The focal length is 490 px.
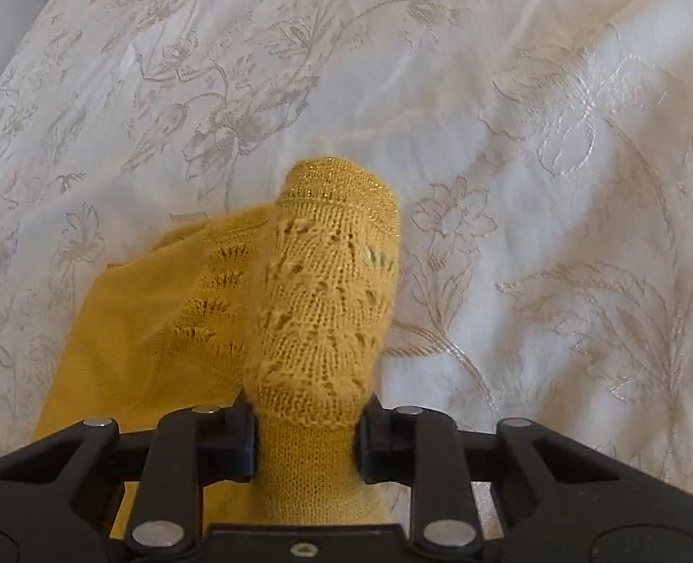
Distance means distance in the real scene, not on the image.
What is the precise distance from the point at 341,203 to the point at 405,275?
7.3 cm

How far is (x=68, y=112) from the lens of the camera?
0.450 m

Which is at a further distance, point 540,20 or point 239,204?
point 239,204

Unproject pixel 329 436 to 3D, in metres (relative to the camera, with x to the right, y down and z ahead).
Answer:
(-0.004, 0.035, 0.107)

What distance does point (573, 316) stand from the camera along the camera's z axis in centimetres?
14.9

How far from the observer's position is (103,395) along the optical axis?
22.0 centimetres

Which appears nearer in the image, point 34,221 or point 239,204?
point 239,204

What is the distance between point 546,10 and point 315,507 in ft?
0.713

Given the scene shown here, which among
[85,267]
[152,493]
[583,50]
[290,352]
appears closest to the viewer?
[152,493]

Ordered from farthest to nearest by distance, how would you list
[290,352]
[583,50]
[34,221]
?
1. [34,221]
2. [583,50]
3. [290,352]

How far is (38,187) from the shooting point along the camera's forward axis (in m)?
0.417

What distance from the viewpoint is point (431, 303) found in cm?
17.7

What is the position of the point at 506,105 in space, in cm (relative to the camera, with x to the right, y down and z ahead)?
(6.6, -7.1, 18.6)

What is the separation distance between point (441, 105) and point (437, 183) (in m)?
0.039

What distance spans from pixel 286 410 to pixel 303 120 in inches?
6.90

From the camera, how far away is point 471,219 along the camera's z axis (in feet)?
0.591

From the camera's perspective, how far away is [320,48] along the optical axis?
25.8 cm

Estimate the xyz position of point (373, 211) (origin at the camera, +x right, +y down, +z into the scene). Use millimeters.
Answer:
(7, -17, 121)

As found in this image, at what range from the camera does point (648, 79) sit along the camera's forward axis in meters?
0.155

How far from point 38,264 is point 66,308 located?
86mm

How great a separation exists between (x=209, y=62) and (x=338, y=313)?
11.15 inches

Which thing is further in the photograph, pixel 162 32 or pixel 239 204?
pixel 162 32

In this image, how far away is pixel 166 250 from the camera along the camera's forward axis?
0.232 meters
